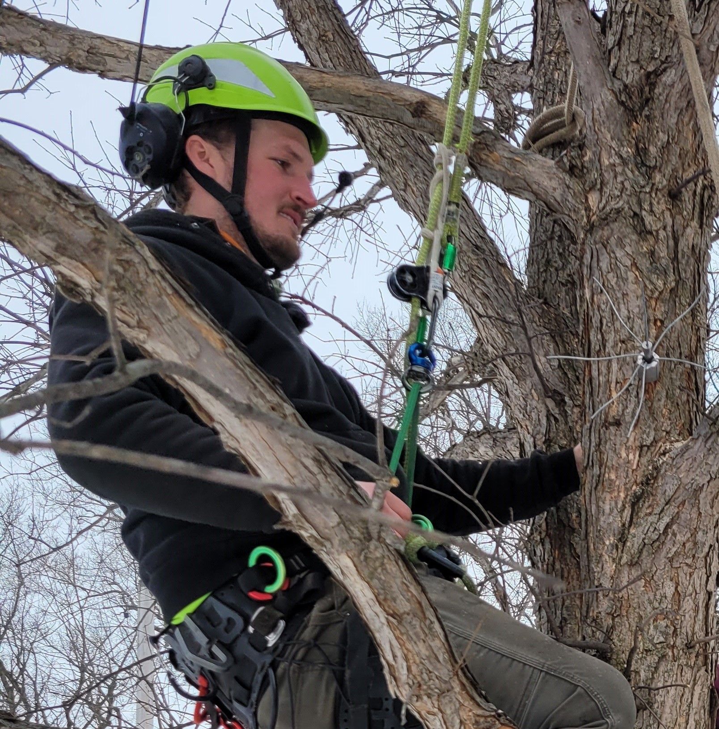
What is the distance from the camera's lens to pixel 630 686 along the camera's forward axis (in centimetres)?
203

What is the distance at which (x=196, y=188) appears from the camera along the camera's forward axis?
247 cm

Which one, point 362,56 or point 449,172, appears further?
point 362,56

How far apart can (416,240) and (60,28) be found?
2040 mm

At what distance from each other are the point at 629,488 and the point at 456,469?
18.6 inches

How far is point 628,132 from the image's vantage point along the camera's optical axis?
2.54m

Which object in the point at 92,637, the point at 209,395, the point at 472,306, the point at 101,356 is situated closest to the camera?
the point at 209,395

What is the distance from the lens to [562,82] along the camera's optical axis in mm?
3162

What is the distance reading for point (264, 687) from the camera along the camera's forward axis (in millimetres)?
1807

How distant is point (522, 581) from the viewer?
4.03 metres

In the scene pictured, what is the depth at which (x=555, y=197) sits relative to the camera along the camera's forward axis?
257 cm

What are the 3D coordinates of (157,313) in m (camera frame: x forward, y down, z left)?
(1.24, -0.07, 0.27)

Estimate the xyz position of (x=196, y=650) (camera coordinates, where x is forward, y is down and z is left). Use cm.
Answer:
(187, 57, 32)

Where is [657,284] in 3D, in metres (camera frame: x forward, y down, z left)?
(2.40, -0.20, -0.76)

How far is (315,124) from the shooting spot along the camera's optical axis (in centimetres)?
263

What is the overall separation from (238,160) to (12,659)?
556 centimetres

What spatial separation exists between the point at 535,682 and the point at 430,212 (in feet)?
3.38

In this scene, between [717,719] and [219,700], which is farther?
[717,719]

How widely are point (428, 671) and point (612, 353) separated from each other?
116 centimetres

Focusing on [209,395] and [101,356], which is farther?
[101,356]

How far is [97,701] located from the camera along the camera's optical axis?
4824mm

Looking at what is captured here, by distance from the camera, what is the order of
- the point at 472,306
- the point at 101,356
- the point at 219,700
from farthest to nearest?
the point at 472,306, the point at 219,700, the point at 101,356

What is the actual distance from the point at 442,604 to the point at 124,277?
966mm
